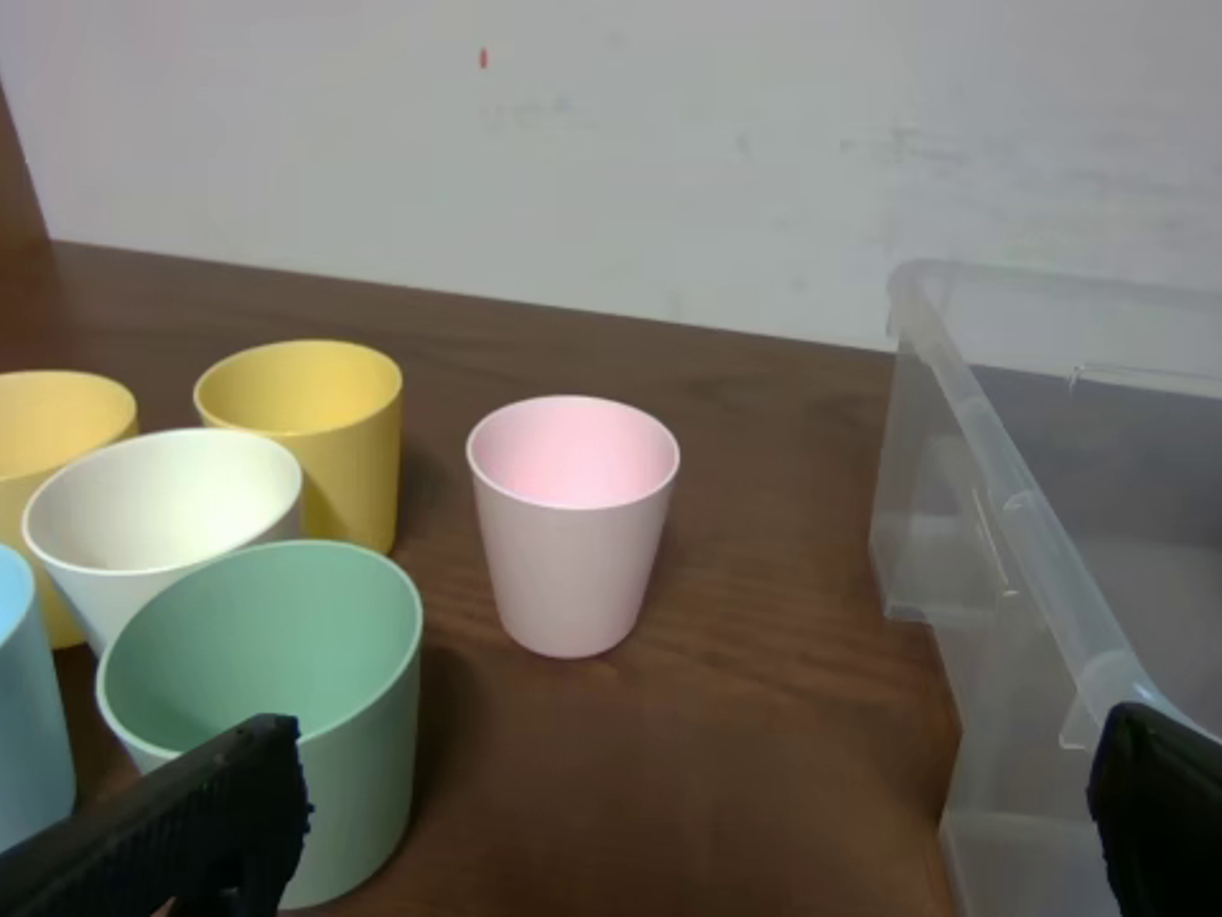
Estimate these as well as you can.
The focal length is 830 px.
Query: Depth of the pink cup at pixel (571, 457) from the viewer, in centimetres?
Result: roughly 34.2 cm
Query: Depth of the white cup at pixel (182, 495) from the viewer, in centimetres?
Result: roughly 29.1 cm
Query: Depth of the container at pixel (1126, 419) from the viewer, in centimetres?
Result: roughly 38.8 cm
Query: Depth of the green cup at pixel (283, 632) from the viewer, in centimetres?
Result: roughly 25.4 cm
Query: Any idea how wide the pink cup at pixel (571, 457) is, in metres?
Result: roughly 0.067 m
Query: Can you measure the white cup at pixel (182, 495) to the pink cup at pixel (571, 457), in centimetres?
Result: roughly 14.2 cm
